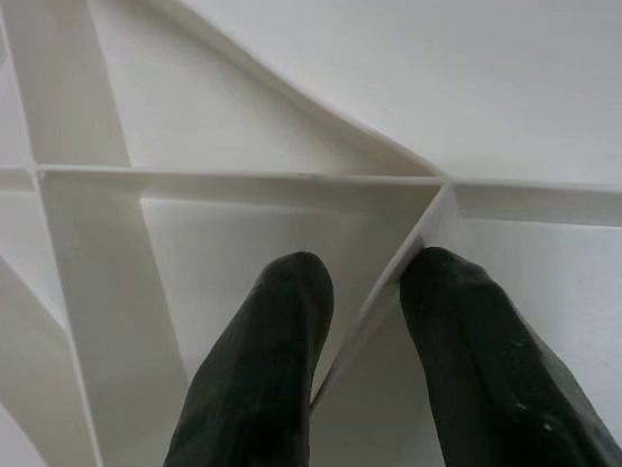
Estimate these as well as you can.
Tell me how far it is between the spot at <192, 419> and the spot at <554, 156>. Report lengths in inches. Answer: About 3.5 in, straight-line.
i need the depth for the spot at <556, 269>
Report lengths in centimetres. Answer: About 9.8 cm.
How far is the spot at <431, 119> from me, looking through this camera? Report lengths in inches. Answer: Approximately 4.2 in.
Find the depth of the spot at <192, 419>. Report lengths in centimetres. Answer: Approximately 6.0 cm.
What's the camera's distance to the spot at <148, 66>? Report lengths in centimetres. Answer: It's roughly 14.5 cm from the lens.
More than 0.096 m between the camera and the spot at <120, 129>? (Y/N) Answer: Y
